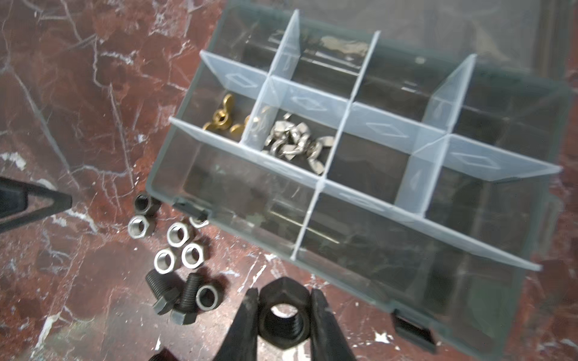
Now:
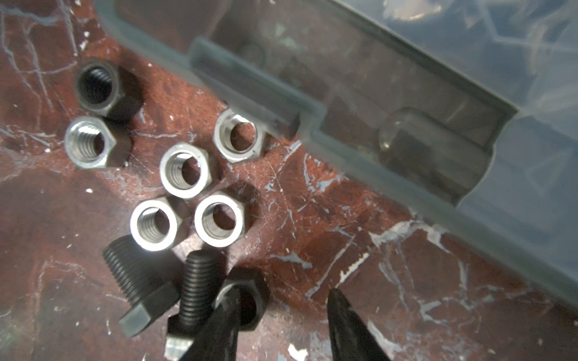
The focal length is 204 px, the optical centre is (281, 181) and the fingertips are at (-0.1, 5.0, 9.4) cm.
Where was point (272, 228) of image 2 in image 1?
[219, 257]
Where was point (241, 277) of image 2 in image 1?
[207, 284]
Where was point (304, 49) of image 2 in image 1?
[227, 173]
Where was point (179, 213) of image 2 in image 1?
[176, 255]
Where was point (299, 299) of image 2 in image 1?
[234, 294]
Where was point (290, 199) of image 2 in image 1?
[227, 242]
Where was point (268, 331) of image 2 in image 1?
[220, 313]
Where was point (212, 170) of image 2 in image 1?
[190, 232]
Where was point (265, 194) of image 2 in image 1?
[215, 241]
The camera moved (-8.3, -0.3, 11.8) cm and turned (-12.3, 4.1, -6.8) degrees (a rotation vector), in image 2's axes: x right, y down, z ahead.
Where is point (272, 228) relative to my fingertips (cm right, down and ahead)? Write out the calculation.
Same point in image 1: (219, 257)
Lens distortion: small
With the camera's turn undone = (219, 257) rotated by (12.3, -4.1, 6.8) degrees = (200, 203)
Shift in x = 200 - 272 = -72 px
Pixels from centre = 200 - 281 = -81 px
Depth = (focal length * move right - pixels from centre * move ahead) / shift = (204 * (-8.3) - (-81) * 11.8) / (-72) = (-1693.2 - (-955.8)) / (-72) = -737.4 / (-72) = 10.2 cm
Right of the camera ≈ -0.5 cm
Down from the camera ≈ 2.2 cm
From the fingertips = (right, down, depth) - fingertips = (-0.5, 2.2, 10.2) - (-0.1, 5.0, 9.4) = (-0.4, -2.8, 0.8) cm
Between the fingers? no
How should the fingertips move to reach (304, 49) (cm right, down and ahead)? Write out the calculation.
Same point in image 1: (227, 173)
Lens distortion: small
With the camera's turn undone = (227, 173) rotated by (12.3, -4.1, 6.8) degrees = (213, 120)
Shift in x = 213 - 304 = -91 px
Pixels from centre = 213 - 281 = -68 px
Depth = (focal length * move right - pixels from centre * move ahead) / shift = (204 * (-8.3) - (-68) * 11.8) / (-91) = (-1693.2 - (-802.4)) / (-91) = -890.8 / (-91) = 9.8 cm
Right of the camera ≈ 1.1 cm
Down from the camera ≈ -5.9 cm
From the fingertips = (right, down, depth) - fingertips = (1.1, -5.9, 9.8) - (-0.1, 5.0, 9.4) = (1.2, -10.9, 0.4) cm
Between the fingers? no
